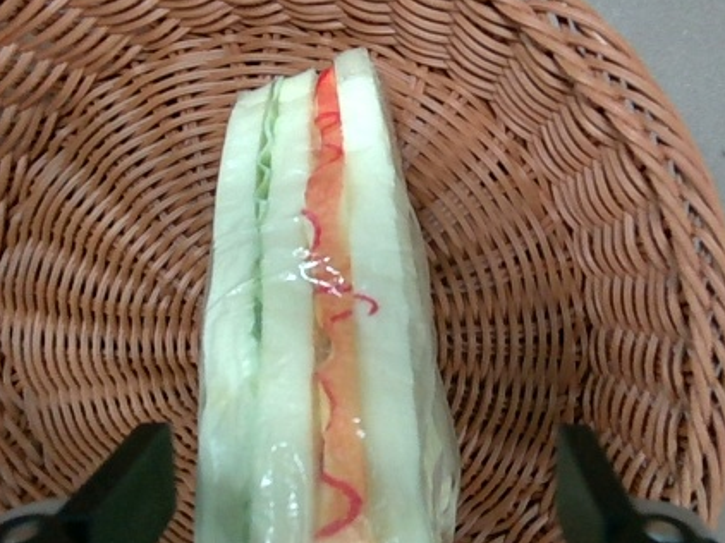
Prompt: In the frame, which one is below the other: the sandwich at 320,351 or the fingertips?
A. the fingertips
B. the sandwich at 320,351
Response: A

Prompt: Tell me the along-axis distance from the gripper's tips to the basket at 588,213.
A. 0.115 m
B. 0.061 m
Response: B

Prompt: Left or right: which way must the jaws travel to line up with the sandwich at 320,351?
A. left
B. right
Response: A

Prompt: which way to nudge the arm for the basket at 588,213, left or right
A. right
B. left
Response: A

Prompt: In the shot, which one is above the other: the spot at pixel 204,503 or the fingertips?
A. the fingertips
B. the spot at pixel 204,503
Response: A

